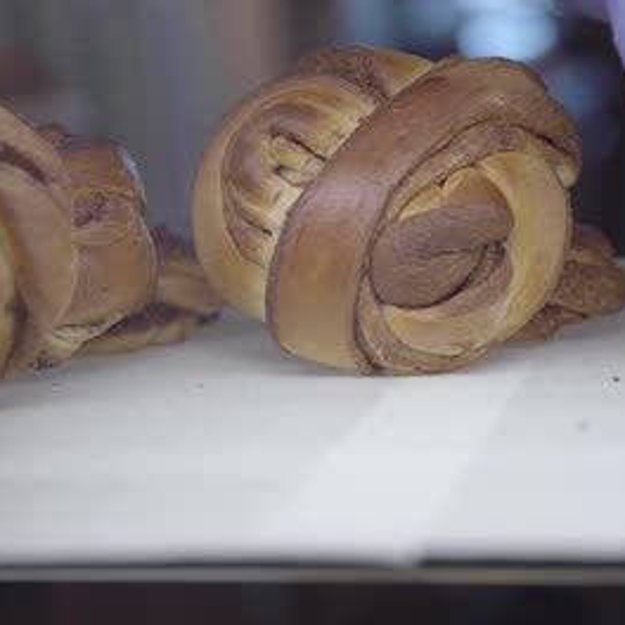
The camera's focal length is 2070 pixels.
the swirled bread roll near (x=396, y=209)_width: 100 millimetres.
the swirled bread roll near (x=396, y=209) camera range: 535 millimetres.
